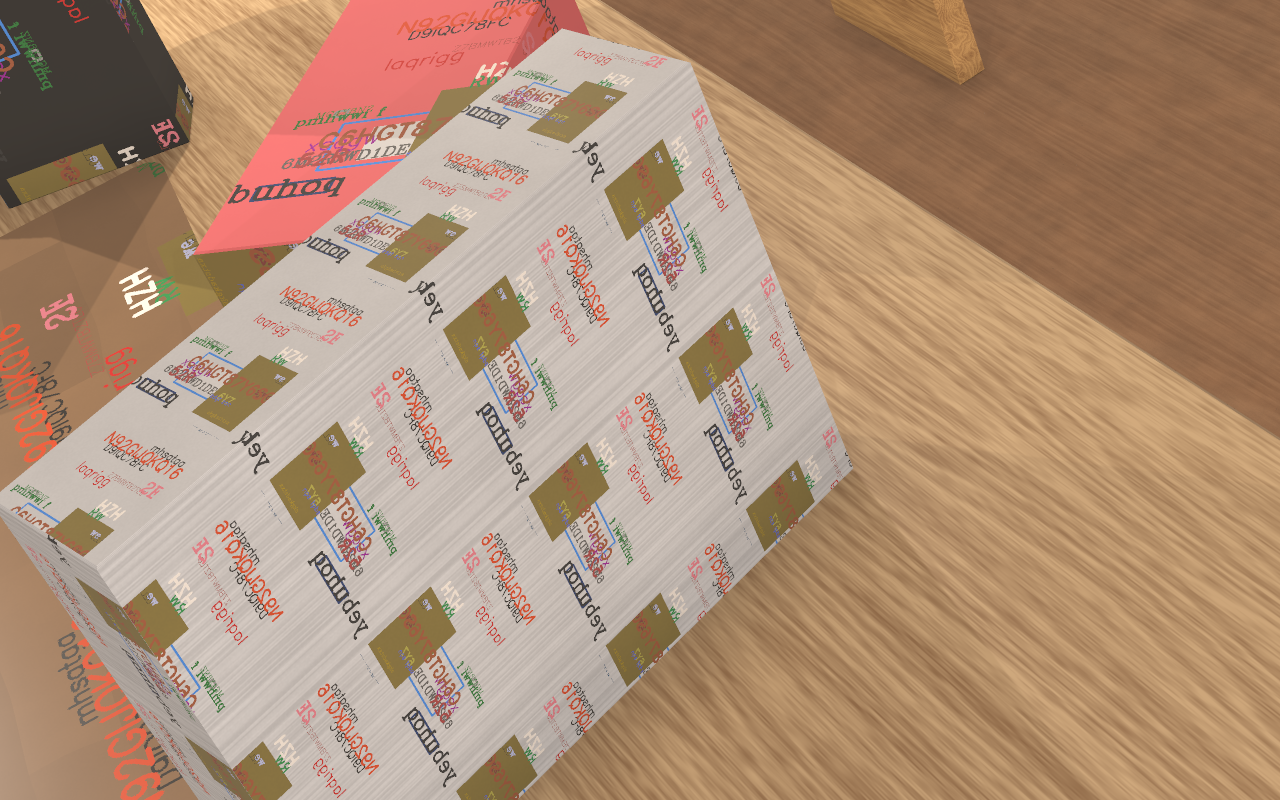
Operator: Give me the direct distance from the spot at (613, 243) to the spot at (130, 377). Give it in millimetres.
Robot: 357 millimetres
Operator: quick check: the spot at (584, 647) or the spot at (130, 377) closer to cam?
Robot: The spot at (584, 647)
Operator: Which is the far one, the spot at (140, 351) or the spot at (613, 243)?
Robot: The spot at (140, 351)
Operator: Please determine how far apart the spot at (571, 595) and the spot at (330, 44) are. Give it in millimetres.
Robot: 366 millimetres
